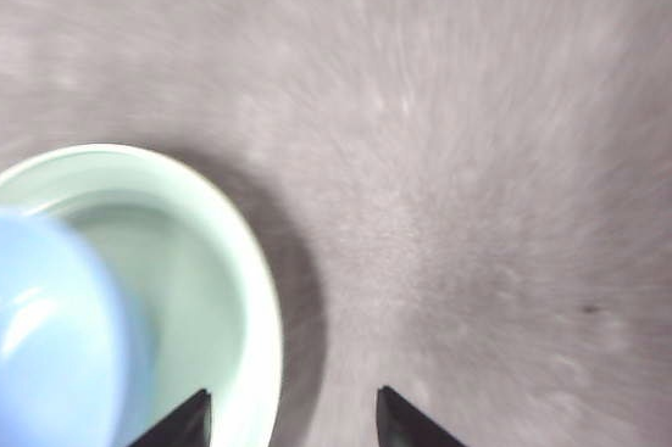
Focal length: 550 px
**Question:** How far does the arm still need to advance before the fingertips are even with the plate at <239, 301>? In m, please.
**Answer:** roughly 0.110 m

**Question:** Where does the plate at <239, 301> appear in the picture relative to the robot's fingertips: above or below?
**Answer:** above

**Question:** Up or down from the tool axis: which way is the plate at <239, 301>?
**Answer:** down

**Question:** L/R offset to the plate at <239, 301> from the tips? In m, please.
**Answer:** left 0.023 m

